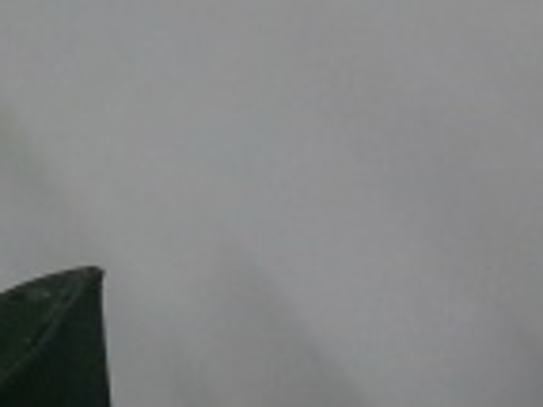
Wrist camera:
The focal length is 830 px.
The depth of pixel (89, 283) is 9.3 cm.
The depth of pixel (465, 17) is 16.8 cm.
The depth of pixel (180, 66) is 17.0 cm.
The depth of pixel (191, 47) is 17.3 cm.
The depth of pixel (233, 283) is 14.0 cm.
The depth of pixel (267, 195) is 15.0 cm.
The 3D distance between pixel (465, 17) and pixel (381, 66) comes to 2.1 cm.
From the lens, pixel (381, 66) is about 16.4 cm away.
